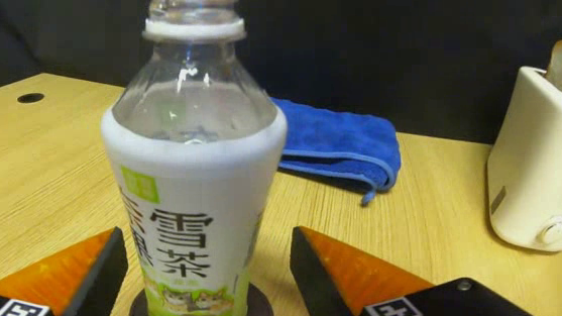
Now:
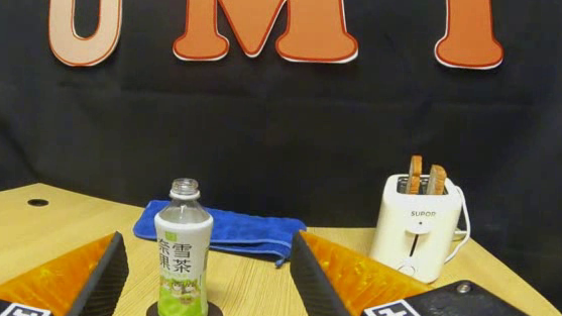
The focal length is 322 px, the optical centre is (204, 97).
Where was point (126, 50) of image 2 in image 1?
out of view
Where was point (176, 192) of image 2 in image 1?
[155, 14]
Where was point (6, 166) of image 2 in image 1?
[6, 59]
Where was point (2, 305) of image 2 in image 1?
on the gripper
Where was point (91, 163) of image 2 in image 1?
[96, 40]
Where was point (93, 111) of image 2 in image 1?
out of view
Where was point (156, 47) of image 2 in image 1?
out of view
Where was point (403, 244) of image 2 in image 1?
out of view
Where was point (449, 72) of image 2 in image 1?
out of view
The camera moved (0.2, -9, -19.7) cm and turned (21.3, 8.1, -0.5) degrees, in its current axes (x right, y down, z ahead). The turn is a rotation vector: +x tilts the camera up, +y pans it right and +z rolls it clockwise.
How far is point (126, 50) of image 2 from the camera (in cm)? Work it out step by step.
Same point in image 1: out of view, so can't triangulate
Depth by eye ≈ 65.0 cm
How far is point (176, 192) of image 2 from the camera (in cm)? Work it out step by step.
Same point in image 1: (155, 14)
Lens distortion: too large to triangulate
Depth by eye ≈ 27.3 cm
